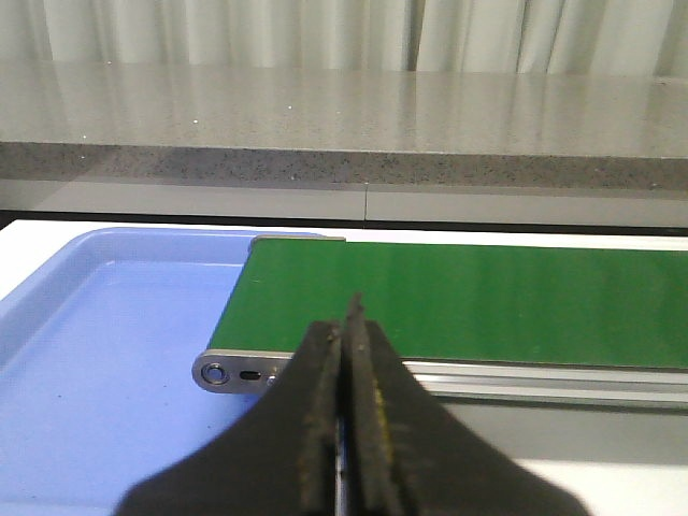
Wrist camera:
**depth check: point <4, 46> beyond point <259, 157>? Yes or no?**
Yes

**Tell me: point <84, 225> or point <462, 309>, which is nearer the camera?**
Point <462, 309>

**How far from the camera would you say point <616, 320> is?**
Around 34.0 centimetres

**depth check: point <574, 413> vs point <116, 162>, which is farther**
Point <116, 162>

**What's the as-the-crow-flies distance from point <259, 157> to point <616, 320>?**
Around 39.8 centimetres

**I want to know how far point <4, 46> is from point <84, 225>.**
Around 78.1 centimetres

